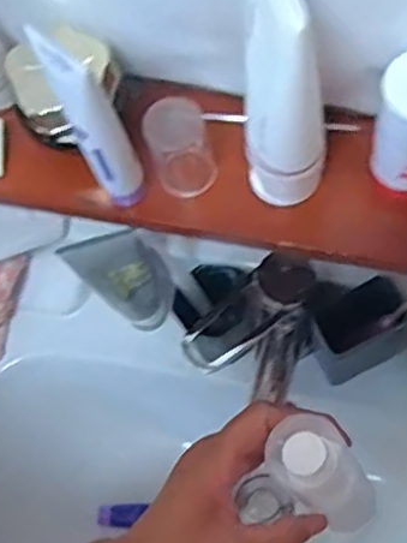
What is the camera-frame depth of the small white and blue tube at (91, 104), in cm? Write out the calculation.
Edges: (40, 31), (124, 207)
Real size parallel to the image plane ≈ 9.0 cm
Apparent size = sqrt((124 - 40)^2 + (207 - 31)^2) = 195 px
Focal length ≈ 740 px
Distance from the camera = focal length * real size / apparent size = 740 * 9.0 / 195 = 34.2 cm
